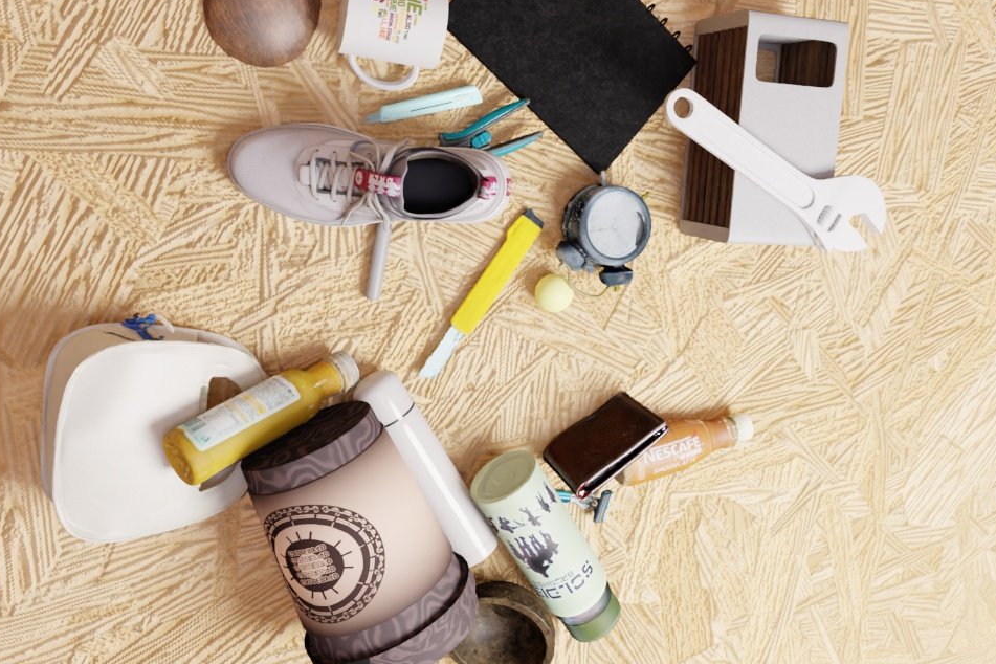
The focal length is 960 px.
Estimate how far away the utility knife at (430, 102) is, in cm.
94.4
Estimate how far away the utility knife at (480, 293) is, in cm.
99.1
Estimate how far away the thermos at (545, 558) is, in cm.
102.4
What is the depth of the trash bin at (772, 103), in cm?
101.1
